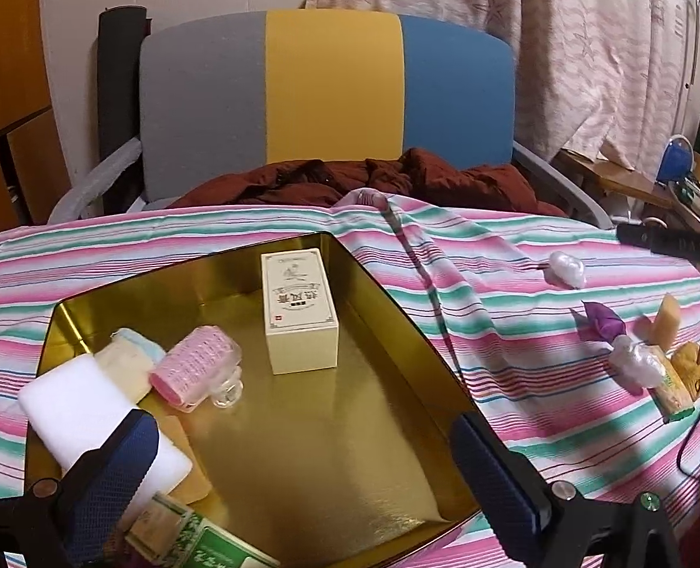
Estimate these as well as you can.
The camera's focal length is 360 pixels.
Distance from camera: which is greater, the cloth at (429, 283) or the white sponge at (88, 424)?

The cloth.

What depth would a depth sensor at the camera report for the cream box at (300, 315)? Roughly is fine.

~0.25 metres.

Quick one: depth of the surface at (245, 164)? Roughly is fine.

~0.93 metres.

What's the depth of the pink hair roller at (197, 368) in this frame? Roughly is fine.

~0.23 metres.

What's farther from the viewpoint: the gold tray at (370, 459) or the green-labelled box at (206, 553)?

The gold tray.

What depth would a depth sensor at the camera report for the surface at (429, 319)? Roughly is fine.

~0.33 metres.

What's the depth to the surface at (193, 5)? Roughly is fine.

~0.84 metres.

